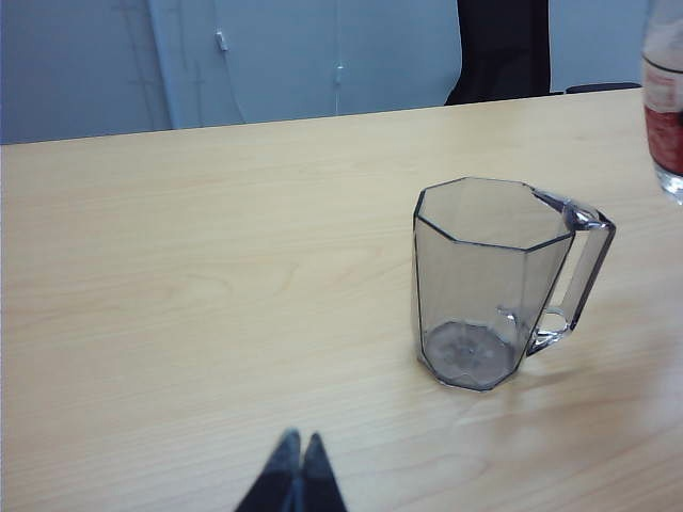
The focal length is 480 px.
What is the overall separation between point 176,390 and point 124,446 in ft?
0.131

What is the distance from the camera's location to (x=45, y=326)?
327mm

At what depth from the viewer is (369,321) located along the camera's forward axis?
1.088 ft

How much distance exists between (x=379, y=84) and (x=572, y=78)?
825mm

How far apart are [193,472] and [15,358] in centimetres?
15.2

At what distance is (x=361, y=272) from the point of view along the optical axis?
14.98 inches

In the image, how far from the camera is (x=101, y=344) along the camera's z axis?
1.028ft

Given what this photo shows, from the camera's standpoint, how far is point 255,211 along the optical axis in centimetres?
46.5

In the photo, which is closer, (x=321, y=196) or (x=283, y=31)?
(x=321, y=196)

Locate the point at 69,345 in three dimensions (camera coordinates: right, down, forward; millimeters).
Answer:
(-180, 56, 312)

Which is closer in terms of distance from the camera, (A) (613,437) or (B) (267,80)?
(A) (613,437)

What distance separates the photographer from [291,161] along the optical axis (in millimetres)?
570

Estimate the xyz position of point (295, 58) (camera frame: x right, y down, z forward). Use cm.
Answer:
(-20.0, -71.8, 175.1)

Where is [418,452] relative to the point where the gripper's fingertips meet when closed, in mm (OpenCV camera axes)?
(44, 61, 152)

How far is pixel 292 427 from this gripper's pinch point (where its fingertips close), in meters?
0.174

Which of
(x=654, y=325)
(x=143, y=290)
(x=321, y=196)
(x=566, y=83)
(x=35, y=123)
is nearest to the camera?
(x=654, y=325)

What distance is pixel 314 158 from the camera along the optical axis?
580 millimetres

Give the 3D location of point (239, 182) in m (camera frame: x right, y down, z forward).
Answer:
(-0.119, -0.080, 0.520)

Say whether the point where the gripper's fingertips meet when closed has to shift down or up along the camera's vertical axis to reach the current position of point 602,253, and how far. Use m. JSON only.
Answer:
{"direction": "up", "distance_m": 0.040}

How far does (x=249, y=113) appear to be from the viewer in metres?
1.809

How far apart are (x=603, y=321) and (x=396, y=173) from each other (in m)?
0.280

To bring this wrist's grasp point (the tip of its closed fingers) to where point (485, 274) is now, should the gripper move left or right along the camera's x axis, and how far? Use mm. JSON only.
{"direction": "right", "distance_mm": 73}

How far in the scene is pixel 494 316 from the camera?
0.246m

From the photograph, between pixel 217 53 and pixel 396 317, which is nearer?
pixel 396 317

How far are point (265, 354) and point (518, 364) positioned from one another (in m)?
0.151

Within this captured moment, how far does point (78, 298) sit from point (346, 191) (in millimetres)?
265

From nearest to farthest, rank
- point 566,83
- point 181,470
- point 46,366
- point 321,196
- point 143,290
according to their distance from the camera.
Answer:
point 181,470 < point 46,366 < point 143,290 < point 321,196 < point 566,83
